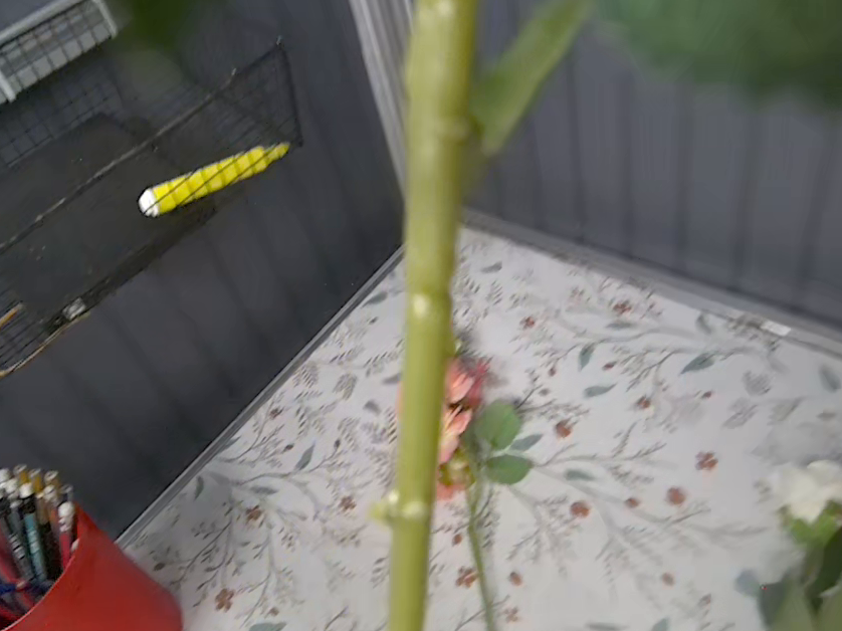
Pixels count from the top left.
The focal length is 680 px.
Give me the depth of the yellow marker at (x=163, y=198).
around 17.3 inches
